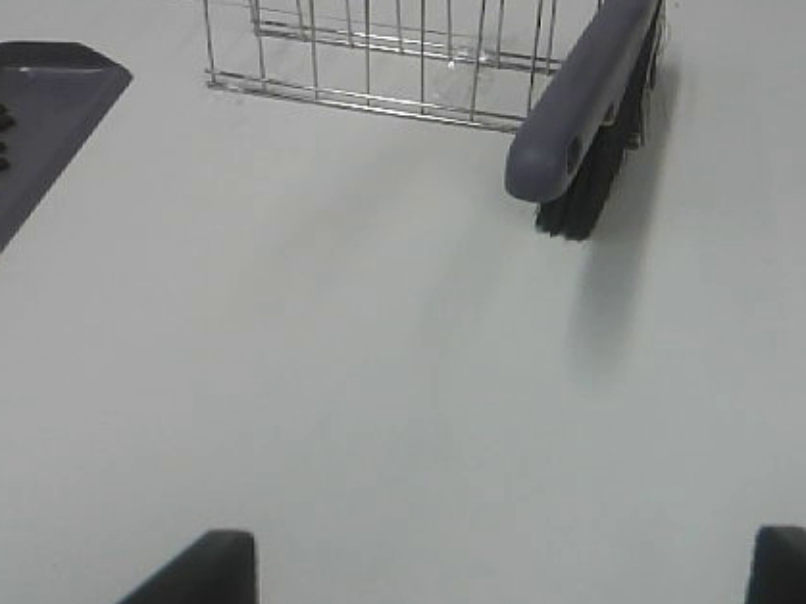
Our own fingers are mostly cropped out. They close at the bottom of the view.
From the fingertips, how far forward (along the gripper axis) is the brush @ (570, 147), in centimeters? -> The brush @ (570, 147) is 31.9 cm ahead.
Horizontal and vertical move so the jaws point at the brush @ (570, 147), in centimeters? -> 3.7 cm to the right and 0.4 cm up in the gripper's own frame.
